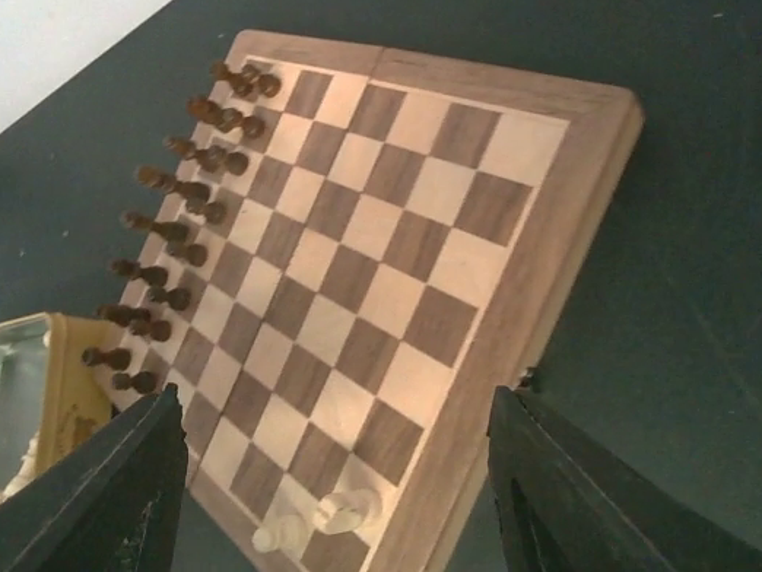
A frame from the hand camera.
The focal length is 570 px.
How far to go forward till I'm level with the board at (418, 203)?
20.0 cm
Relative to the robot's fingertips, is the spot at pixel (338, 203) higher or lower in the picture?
higher
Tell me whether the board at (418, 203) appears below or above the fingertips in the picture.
above
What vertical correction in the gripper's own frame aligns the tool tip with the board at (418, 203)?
4.8 cm down
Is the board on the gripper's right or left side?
right
